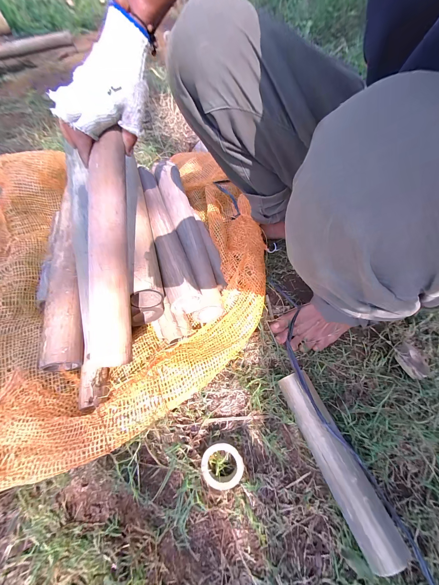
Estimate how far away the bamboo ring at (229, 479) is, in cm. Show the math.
Edges: (222, 442), (222, 490)
Physical size ≈ 7.6 cm
Size in pixels = 490 − 442 = 48 px
Focal length ≈ 230 px
Distance from the camera = focal length × physical size ÷ size in pixels = 230 × 7.6 ÷ 48 = 36.4 cm
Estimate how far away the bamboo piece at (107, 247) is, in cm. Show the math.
Edges: (110, 130), (110, 368)
Physical size ≈ 34.1 cm
Size in pixels = 368 − 130 = 238 px
Distance from the camera = focal length × physical size ÷ size in pixels = 230 × 34.1 ÷ 238 = 33.0 cm
